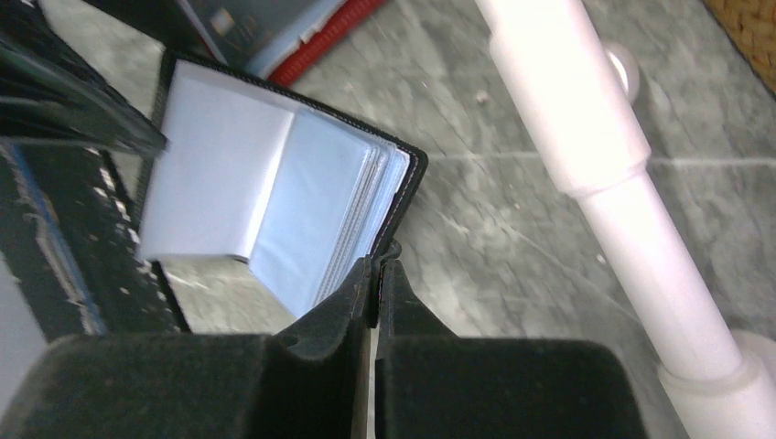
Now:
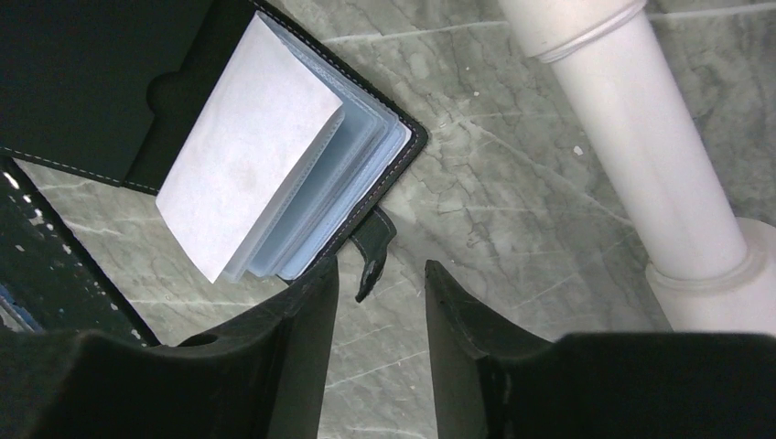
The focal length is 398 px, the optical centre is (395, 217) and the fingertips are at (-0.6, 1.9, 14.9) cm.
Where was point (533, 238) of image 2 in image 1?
[560, 330]
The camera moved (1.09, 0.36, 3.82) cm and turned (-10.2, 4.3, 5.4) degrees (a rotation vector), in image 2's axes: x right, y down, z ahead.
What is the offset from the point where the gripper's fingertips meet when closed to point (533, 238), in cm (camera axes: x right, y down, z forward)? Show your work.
Same point in image 1: (560, 330)
Lens distortion: small
Without the rotation = (560, 330) rotated by (10.2, -4.3, -5.4) degrees = (528, 241)
Parallax in x = 528 - 533 = -5 px, too small to triangulate
Depth by eye ≈ 18.1 cm
Right of the camera = (x - centre x) × depth / focal length = (533 - 395) × 18.1 / 398 = 6.3 cm
Down from the camera = (y - centre y) × depth / focal length = (238 - 217) × 18.1 / 398 = 1.0 cm
Offset = (right, down, depth) - fingertips = (6.3, 1.0, 18.1) - (-0.6, 1.9, 14.9) = (6.9, -0.9, 3.2) cm
Between the fingers? no
